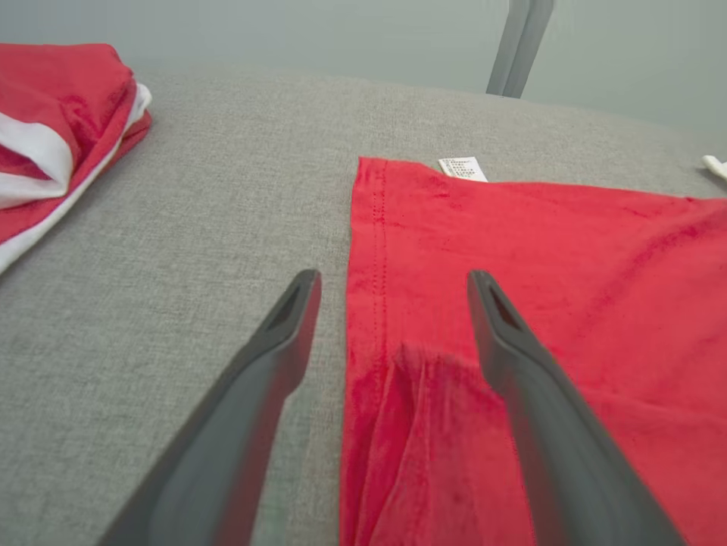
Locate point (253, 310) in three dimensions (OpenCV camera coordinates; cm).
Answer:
(-4.6, 1.6, 16.1)

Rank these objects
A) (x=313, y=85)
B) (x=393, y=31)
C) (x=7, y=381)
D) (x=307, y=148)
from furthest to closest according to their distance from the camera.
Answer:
1. (x=393, y=31)
2. (x=313, y=85)
3. (x=307, y=148)
4. (x=7, y=381)

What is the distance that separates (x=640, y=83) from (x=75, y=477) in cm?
88.7

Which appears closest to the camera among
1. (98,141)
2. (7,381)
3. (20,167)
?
(7,381)

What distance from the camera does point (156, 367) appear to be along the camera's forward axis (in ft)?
0.471

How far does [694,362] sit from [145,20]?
833 mm

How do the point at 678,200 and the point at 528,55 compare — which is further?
the point at 528,55

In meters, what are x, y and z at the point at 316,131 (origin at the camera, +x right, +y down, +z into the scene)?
(-0.032, -0.101, 0.259)

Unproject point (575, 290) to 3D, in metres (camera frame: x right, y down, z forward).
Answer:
(0.103, 0.008, 0.172)

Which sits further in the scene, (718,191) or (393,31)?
(393,31)

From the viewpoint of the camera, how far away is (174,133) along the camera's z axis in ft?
0.814

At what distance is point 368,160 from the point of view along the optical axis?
0.231 m

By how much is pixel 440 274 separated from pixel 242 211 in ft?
0.356

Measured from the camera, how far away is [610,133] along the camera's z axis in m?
0.307

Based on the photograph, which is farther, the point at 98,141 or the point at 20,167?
the point at 98,141

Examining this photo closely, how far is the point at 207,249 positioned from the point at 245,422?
0.131 metres

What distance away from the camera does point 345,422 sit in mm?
132

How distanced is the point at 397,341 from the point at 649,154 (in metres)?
0.285

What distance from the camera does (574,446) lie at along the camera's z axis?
6.0cm

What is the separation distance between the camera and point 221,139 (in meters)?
0.244

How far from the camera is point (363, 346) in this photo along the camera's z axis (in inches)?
5.83

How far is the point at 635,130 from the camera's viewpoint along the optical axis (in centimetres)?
32.3

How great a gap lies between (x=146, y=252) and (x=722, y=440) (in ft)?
0.830
